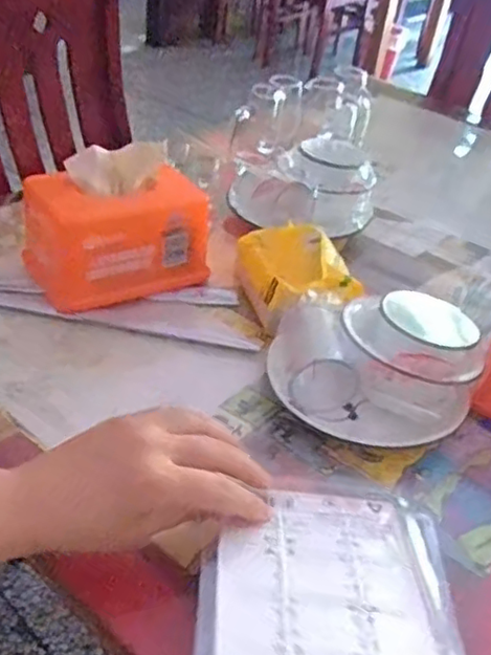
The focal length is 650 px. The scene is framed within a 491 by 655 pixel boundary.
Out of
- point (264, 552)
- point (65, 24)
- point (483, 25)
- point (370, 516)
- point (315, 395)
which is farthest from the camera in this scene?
point (483, 25)

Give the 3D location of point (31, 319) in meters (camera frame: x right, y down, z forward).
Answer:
(-0.191, -0.008, 0.570)

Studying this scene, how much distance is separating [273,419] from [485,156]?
78.6 cm

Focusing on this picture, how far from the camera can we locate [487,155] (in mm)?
1119

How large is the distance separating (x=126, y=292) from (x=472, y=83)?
86.1cm

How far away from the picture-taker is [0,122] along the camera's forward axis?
83.8 cm

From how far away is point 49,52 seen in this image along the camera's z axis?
33.97 inches

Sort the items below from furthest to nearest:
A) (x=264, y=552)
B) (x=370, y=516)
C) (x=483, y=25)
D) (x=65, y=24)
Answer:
(x=483, y=25) > (x=65, y=24) > (x=370, y=516) > (x=264, y=552)

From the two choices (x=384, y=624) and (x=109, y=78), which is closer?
(x=384, y=624)

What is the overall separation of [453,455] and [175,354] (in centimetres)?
23.8

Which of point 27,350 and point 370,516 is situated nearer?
point 370,516

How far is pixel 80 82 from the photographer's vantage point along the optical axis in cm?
90.7

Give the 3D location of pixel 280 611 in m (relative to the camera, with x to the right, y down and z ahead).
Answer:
(0.018, 0.145, 0.321)

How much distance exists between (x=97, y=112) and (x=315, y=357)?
24.63 inches

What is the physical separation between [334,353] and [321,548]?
162 millimetres

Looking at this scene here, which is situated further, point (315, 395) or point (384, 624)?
point (315, 395)

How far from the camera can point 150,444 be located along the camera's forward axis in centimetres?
34.7

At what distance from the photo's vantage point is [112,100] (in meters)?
0.948

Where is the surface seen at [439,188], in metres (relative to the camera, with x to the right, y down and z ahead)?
(0.260, -0.185, 0.928)

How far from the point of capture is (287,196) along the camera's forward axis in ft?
2.228

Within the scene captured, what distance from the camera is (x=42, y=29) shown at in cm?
84.5

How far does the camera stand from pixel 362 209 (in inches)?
28.95

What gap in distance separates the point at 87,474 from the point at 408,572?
7.39 inches
